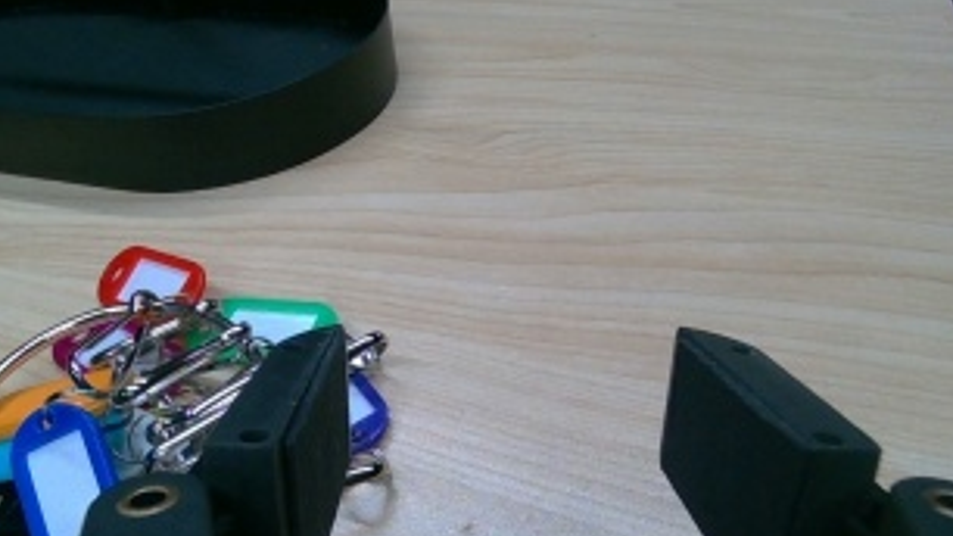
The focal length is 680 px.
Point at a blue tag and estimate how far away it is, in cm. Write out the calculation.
Location: (63, 465)
Edges: (20, 497), (112, 471)
Span in pixels = √((112 - 20)² + (497 - 471)²) = 96 px
Physical span ≈ 2.1 cm
Depth = focal length · physical span / span in pixels = 680 · 2.1 / 96 = 14.9 cm
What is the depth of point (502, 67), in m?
0.295
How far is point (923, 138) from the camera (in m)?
0.236
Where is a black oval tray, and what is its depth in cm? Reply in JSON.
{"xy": [144, 85], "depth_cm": 30.8}
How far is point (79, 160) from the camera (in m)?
0.244
